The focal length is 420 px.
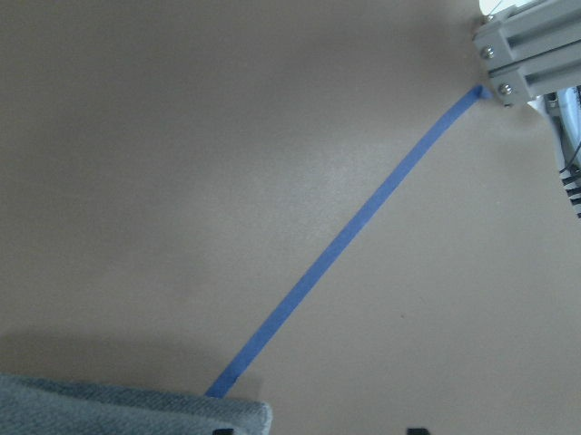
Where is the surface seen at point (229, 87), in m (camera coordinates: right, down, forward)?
(-0.034, -0.073, 0.232)

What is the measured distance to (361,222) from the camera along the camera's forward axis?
0.28 meters

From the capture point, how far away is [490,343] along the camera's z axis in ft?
1.10

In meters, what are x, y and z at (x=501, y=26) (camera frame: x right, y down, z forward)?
(0.151, -0.138, 0.300)

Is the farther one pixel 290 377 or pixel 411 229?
pixel 411 229

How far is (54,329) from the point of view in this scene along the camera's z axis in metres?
0.19

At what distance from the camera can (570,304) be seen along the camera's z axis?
1.294ft

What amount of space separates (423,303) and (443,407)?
0.08 m

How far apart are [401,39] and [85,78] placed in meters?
0.21

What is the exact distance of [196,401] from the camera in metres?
0.22

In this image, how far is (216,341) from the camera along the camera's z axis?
22.6 cm

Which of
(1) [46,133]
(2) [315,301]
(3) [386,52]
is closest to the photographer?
(1) [46,133]

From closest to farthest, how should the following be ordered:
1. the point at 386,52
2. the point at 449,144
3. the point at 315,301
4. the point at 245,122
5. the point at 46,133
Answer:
the point at 46,133
the point at 245,122
the point at 315,301
the point at 386,52
the point at 449,144

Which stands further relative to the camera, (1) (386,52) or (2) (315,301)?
(1) (386,52)

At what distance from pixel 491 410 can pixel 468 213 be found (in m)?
0.16

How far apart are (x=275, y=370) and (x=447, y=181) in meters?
0.18

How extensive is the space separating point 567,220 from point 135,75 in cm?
39.1

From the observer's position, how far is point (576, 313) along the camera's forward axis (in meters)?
0.40

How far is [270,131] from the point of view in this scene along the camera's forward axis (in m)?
0.24

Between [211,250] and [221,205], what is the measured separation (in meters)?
0.03

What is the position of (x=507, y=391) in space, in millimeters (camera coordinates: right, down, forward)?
(178, 143, 346)

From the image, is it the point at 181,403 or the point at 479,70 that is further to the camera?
the point at 479,70

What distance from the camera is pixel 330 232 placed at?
263 millimetres
